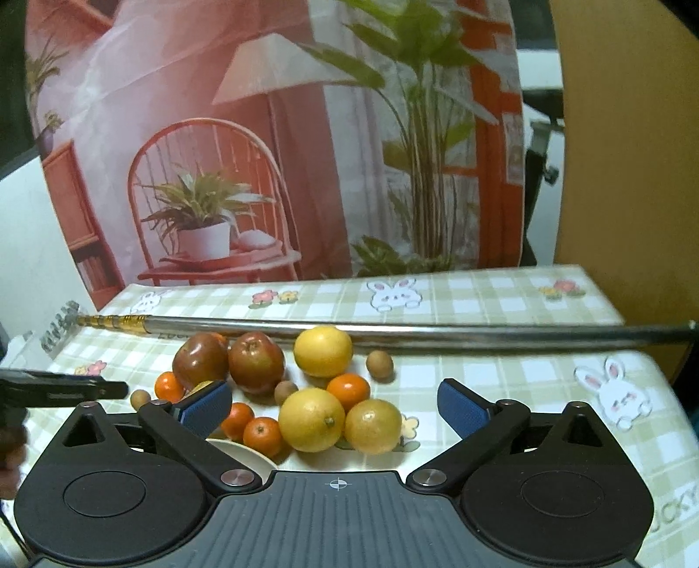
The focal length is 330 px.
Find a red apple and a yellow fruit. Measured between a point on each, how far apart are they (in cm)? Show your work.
Red apple: pixel (256, 359), depth ≈ 30.6 cm
Yellow fruit: pixel (311, 417), depth ≈ 23.8 cm
Offset across the image ≈ 6.7 cm
Depth offset = 30.6 - 23.8 = 6.8 cm
Total distance = sqrt(offset across the image^2 + depth offset^2) = sqrt(6.7^2 + 6.8^2) = 9.5 cm
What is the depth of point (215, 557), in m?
0.036
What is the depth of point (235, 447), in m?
0.244
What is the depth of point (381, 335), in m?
0.346
